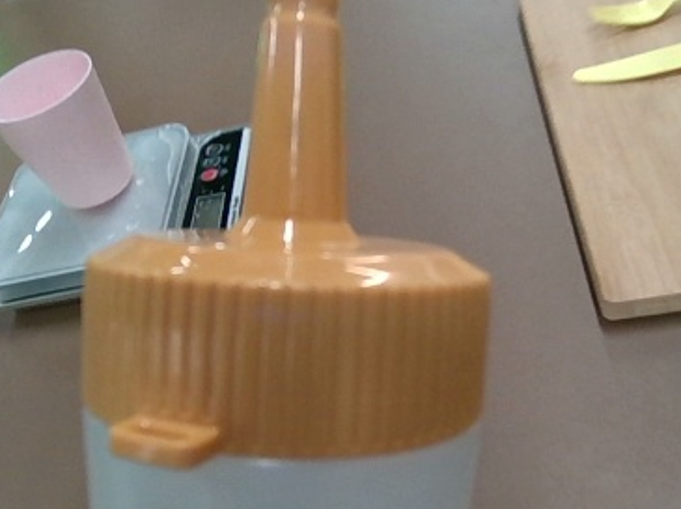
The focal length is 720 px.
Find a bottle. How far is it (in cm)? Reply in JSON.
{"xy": [284, 364], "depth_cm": 7.6}
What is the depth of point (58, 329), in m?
0.49
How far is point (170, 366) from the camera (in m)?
0.08
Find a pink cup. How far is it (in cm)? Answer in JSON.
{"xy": [47, 107], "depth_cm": 42.9}
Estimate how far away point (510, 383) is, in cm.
37.5
